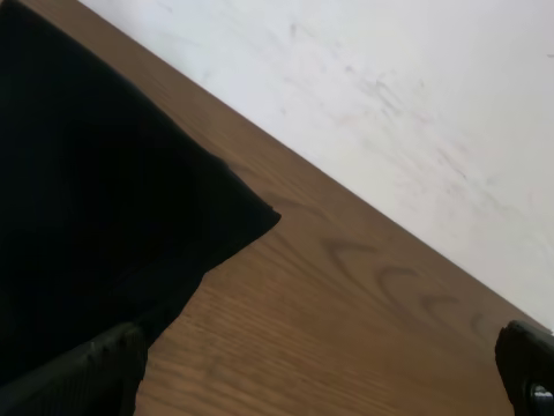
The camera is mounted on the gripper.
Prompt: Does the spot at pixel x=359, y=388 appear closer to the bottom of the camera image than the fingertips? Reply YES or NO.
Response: YES

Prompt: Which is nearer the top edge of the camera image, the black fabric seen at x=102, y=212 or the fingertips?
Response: the black fabric seen at x=102, y=212

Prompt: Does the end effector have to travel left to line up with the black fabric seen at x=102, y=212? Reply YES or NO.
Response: YES

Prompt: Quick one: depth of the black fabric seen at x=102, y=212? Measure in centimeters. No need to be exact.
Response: 24 cm

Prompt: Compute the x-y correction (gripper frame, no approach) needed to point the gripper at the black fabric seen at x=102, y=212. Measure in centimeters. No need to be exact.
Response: left: 14 cm / down: 4 cm

